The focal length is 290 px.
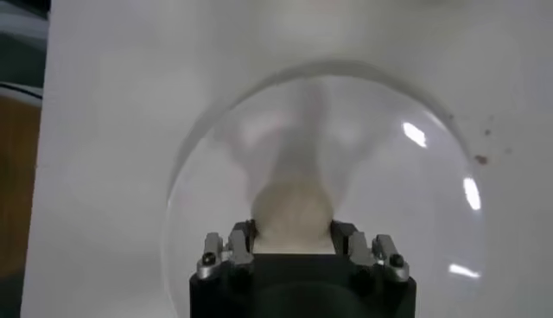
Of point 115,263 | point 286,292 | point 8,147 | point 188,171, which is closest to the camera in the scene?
point 286,292

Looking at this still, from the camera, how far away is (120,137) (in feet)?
0.899

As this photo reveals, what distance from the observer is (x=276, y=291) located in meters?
0.134

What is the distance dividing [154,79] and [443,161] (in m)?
0.297

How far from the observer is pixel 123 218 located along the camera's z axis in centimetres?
27.9

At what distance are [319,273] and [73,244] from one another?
0.256 metres

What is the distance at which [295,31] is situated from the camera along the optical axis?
284mm

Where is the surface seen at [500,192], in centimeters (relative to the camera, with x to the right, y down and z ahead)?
(25.0, 3.4, 32.1)

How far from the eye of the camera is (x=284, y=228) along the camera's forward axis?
0.228 meters

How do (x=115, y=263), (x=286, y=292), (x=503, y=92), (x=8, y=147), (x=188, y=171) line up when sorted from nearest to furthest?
(x=286, y=292) → (x=188, y=171) → (x=115, y=263) → (x=503, y=92) → (x=8, y=147)

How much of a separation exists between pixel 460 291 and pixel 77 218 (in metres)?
0.403

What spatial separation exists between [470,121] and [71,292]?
1.473 feet

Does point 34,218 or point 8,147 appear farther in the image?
point 8,147

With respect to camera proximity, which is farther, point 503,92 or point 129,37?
point 503,92

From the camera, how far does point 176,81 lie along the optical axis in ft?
0.904

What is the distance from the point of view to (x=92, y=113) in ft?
0.886

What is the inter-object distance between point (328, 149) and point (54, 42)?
27.6 cm

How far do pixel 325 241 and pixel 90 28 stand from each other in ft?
0.940

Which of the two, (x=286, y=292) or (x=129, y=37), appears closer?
(x=286, y=292)

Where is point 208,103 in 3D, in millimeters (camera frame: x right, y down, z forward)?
(-70, -58, 280)

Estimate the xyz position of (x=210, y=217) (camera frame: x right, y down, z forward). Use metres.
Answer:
(-0.066, 0.053, 0.275)

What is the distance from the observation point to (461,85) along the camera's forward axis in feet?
1.005

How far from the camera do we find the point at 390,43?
0.295 meters
